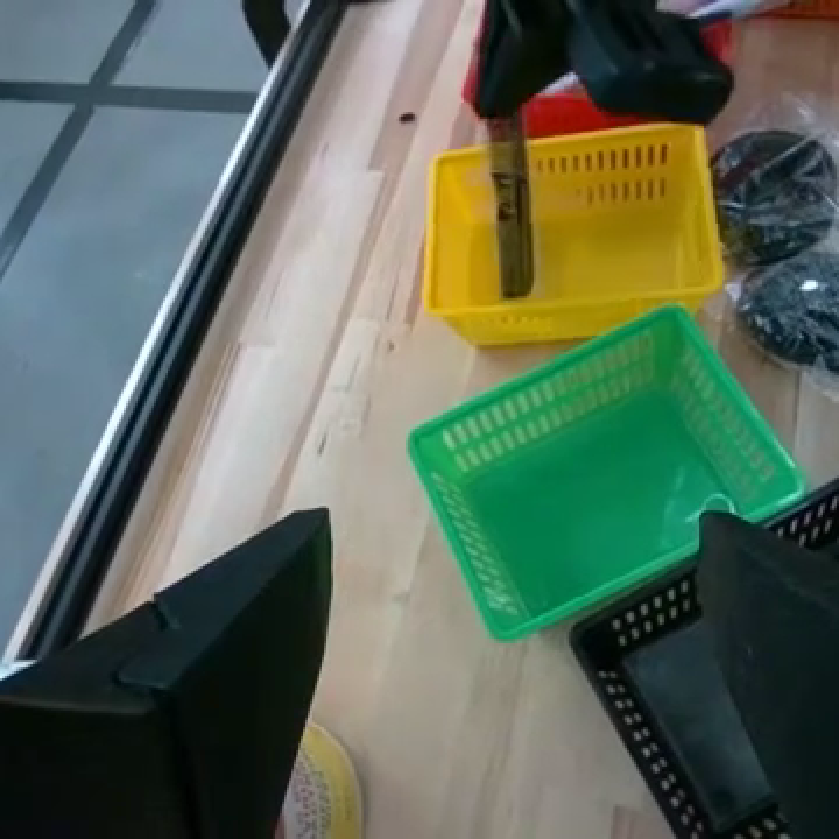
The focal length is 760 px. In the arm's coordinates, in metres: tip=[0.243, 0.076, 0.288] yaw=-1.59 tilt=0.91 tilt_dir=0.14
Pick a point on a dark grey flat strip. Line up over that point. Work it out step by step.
Dark grey flat strip: pixel (511, 215)
Spot straight below the gripper: (599, 782)
Offset right in the image ≈ -0.015 m
Offset up in the image ≈ 0.261 m
Image right, in the arm's axes = (cos(yaw), sin(yaw)) = (cos(-1.59), sin(-1.59)) = (-0.019, -1.000)
Image up, in the arm's axes = (-sin(yaw), cos(yaw)) = (1.000, -0.019)
Move = offset right × image right + offset up × image up = -0.015 × (-0.019, -1.000) + 0.261 × (1.000, -0.019) = (0.261, 0.010) m
New position = tip + move = (0.243, 0.076) + (0.261, 0.010) = (0.504, 0.086) m
Length of the move = √(0.261² + 0.010²) = 0.261 m
Lined up before the move (within 0.02 m)? 0.261 ≥ 0.02, so no
